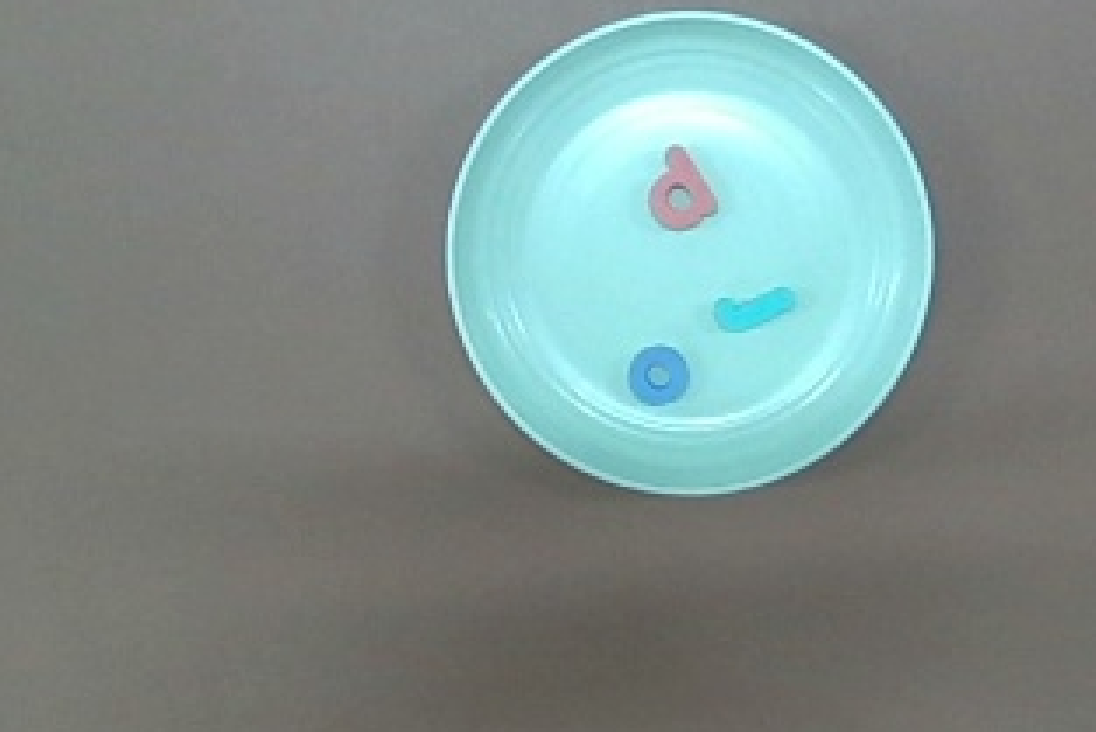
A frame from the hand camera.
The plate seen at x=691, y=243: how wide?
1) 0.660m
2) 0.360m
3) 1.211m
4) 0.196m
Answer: 4
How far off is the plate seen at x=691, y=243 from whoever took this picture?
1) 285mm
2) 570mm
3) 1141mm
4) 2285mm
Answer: 2
